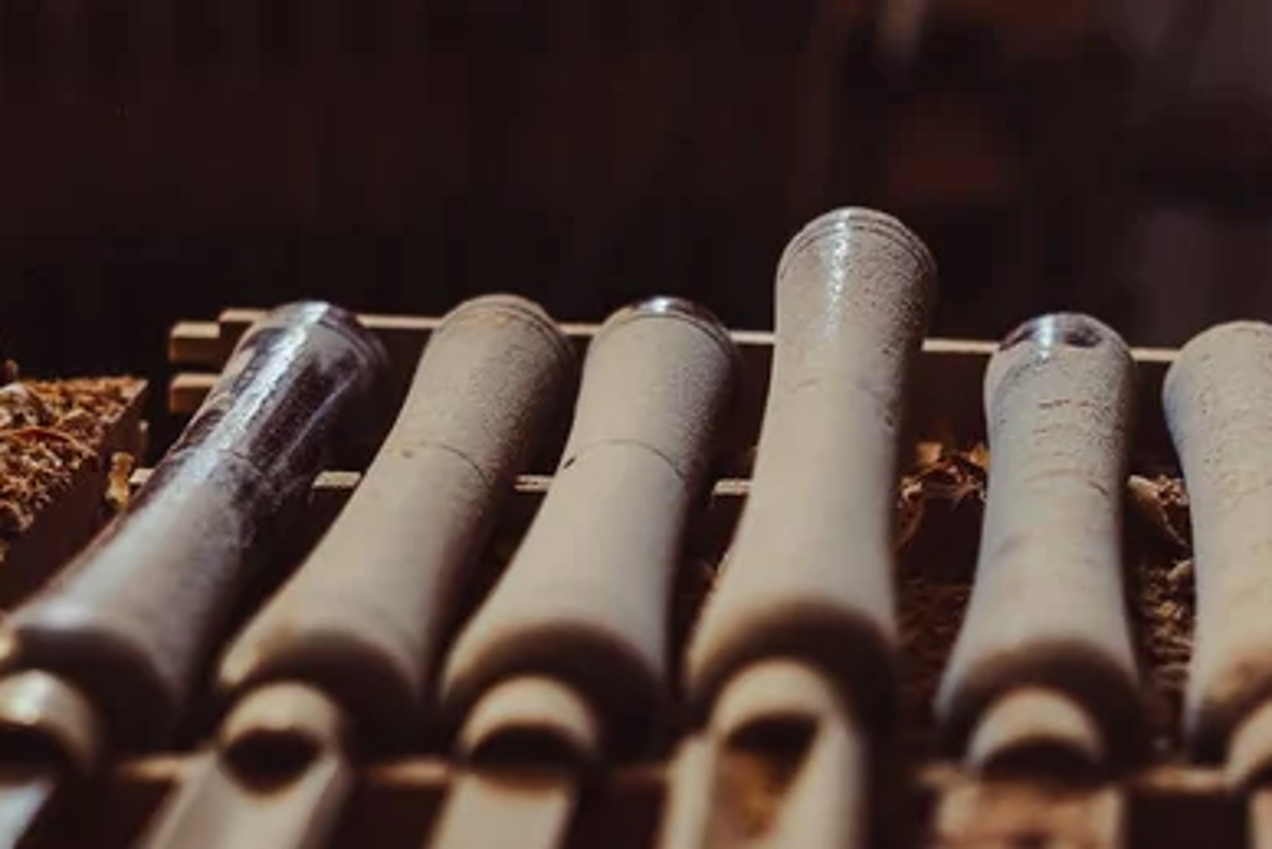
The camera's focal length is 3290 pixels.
> How far does the camera sit from the dusty handle at (827,467)?
64.6 centimeters.
> How far is the wood lathe chisel at (775,791) from the dusty handle at (827,467)?
9.5 centimeters.
